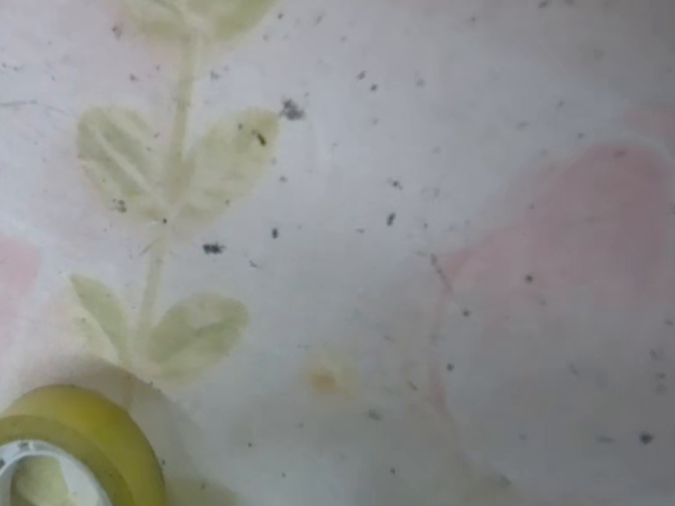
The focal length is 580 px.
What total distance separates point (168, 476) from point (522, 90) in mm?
96

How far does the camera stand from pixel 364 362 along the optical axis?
121mm

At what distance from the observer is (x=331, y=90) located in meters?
0.116

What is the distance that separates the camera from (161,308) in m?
0.117

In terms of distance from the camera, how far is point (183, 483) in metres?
0.121

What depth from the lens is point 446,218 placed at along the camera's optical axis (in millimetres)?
119

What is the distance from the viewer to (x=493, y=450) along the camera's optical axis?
0.405 ft

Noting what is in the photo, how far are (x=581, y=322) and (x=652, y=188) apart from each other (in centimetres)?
2.3

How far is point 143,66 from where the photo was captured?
0.113 metres

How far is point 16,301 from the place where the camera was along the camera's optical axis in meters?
0.115

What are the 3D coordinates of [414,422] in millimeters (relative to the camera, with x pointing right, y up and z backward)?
(13, -30, -122)

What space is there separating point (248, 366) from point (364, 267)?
0.029 metres

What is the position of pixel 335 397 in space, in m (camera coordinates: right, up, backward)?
(-0.001, -0.027, -0.121)

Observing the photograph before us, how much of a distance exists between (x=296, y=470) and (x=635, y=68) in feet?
0.290

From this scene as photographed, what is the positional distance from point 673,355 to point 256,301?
71 millimetres

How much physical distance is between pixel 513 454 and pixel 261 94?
78 millimetres

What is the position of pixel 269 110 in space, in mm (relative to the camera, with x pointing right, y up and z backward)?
(-14, 26, -115)

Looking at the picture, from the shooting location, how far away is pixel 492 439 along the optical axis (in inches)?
4.86
